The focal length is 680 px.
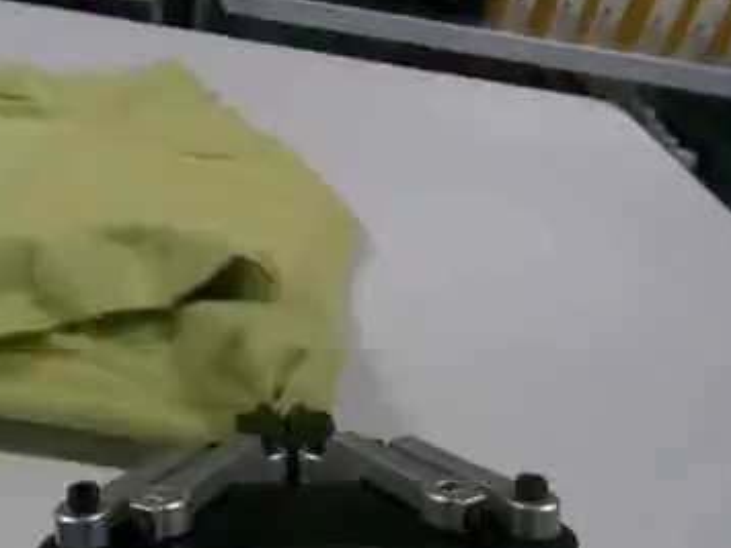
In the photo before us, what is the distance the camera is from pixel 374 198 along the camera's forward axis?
43.1 centimetres

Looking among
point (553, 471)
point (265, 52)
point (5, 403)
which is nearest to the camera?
point (5, 403)

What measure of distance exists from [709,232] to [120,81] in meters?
0.427

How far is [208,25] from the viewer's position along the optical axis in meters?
1.068

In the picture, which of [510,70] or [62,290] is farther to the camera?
[510,70]

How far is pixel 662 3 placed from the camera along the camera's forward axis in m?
1.147

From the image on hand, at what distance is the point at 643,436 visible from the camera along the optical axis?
0.992ft

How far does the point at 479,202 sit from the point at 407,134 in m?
0.101

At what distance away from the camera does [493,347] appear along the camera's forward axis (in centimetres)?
32.9

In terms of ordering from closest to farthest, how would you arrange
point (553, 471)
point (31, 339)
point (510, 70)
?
point (31, 339)
point (553, 471)
point (510, 70)

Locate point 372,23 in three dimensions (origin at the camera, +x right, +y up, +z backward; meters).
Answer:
(0.008, 0.404, -1.113)

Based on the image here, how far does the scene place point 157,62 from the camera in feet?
1.655

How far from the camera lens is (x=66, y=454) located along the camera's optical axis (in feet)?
0.716

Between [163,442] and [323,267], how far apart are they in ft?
0.444

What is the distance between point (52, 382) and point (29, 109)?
0.256 m

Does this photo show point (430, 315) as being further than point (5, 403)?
Yes

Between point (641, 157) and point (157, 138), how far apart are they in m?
0.400

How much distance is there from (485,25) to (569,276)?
865 mm

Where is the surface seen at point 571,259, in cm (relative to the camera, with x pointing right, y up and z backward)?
(11.9, 0.8, -42.1)

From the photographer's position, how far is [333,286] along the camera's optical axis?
0.329 meters

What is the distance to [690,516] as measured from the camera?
0.886 ft

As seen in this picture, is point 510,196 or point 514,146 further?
point 514,146

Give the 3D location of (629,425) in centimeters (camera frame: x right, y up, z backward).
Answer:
(11.0, -6.4, -30.5)
